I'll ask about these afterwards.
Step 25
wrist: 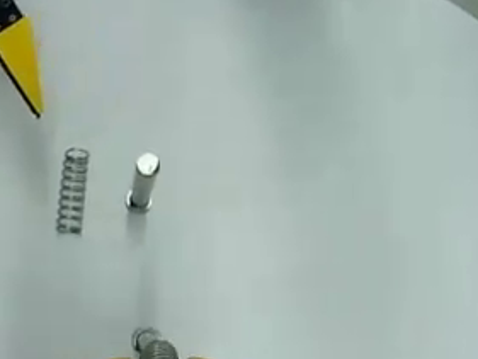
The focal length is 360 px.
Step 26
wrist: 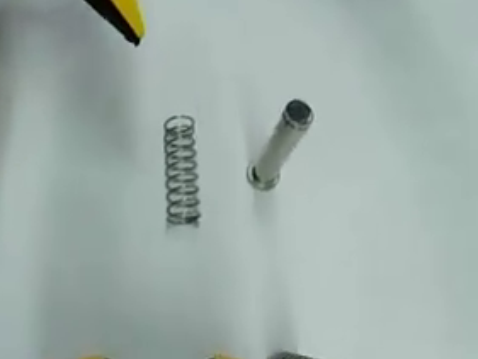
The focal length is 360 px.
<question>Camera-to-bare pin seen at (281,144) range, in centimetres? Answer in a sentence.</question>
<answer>I'd estimate 14.5 centimetres.</answer>
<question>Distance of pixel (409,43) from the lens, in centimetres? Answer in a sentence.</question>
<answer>Pixel (409,43) sits about 26.1 centimetres away.</answer>
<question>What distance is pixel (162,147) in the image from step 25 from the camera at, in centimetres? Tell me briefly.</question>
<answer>23.8 centimetres, roughly.</answer>
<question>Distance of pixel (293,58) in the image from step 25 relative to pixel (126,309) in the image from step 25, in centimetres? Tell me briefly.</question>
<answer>Roughly 25.0 centimetres.</answer>
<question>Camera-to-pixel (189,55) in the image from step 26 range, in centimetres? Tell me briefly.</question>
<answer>Close to 20.9 centimetres.</answer>
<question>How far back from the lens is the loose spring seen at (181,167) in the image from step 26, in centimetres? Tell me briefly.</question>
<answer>Around 17.7 centimetres.</answer>
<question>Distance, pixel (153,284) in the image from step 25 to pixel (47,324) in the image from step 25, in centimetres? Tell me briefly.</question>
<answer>Roughly 6.8 centimetres in a straight line.</answer>
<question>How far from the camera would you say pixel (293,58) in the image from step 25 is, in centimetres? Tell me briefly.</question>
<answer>31.5 centimetres.</answer>
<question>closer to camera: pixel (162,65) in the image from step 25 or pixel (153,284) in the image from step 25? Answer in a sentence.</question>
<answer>Pixel (153,284) in the image from step 25 is closer to the camera.</answer>
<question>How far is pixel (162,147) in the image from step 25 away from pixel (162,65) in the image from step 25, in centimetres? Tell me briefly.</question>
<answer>Roughly 7.2 centimetres in a straight line.</answer>
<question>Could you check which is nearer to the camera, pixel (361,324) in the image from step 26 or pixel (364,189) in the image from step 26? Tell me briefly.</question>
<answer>Looks like pixel (361,324) in the image from step 26.</answer>
